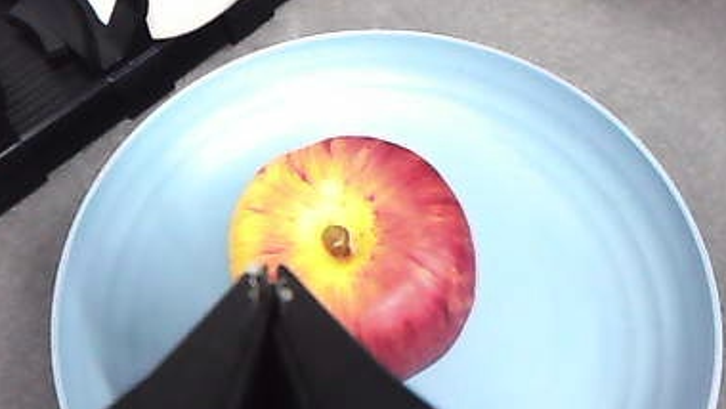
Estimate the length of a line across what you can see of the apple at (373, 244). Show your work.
Actual span ~ 6.9 cm
Edges: (258, 174), (470, 303)
Span in pixels = sqrt((470 - 258)**2 + (303 - 174)**2) = 248 px
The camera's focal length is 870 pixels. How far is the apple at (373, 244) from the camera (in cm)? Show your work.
Distance from the camera = focal length * actual span / span in pixels = 870 * 6.9 / 248 = 24.2 cm
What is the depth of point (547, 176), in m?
0.31
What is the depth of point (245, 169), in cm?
32.6
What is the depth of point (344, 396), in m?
0.09
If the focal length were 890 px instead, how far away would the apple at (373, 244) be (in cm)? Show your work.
Distance from the camera = focal length * actual span / span in pixels = 890 * 6.9 / 248 = 24.8 cm
